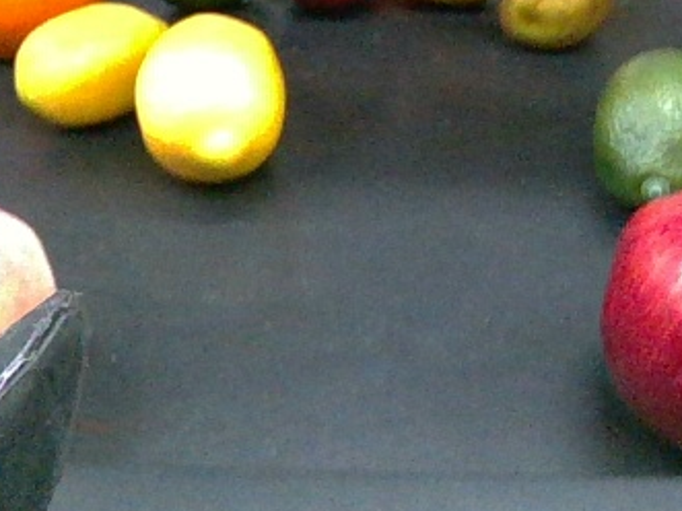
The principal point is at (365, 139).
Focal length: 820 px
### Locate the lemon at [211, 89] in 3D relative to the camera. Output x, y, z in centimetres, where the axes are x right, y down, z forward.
[-6.8, -2.2, 36.5]

